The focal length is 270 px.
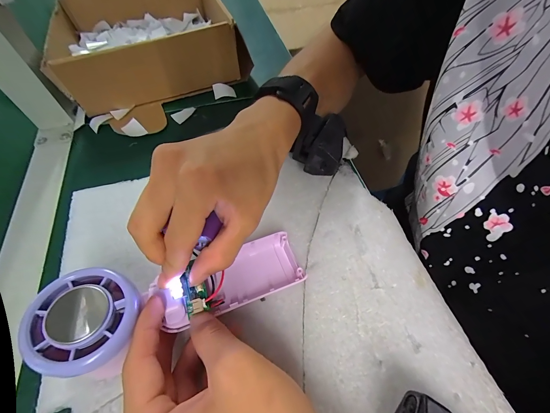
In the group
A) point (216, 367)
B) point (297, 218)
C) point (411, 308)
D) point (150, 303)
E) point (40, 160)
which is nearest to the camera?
point (216, 367)

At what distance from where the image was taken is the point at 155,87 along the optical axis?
326mm

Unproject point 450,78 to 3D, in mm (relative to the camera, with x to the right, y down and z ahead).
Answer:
(129, -94, 196)

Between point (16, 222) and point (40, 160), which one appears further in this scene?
point (40, 160)

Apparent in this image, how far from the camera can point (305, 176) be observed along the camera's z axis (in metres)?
0.26

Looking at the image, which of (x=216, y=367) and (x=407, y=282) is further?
(x=407, y=282)

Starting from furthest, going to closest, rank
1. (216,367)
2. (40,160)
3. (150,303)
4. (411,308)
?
(40,160) > (411,308) > (150,303) > (216,367)

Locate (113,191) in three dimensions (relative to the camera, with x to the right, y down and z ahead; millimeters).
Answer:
(-156, -15, 258)

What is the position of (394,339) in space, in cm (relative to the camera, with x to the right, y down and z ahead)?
(8.1, 9.0, 18.1)

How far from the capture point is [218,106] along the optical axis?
0.34 metres

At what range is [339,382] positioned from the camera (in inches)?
6.70

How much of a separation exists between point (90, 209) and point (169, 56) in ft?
0.62

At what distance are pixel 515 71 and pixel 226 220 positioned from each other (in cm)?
21.3

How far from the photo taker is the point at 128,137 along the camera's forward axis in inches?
11.98

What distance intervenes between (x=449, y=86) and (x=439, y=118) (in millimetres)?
23

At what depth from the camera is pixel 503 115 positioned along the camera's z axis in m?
0.19

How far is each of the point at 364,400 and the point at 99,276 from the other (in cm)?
17.8

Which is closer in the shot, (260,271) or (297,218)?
(260,271)

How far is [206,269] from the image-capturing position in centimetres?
17.1

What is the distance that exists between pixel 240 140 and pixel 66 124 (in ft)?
0.91

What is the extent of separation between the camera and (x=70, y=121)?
32.2 centimetres

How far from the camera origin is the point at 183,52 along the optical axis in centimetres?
30.5

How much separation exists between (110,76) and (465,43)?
334mm
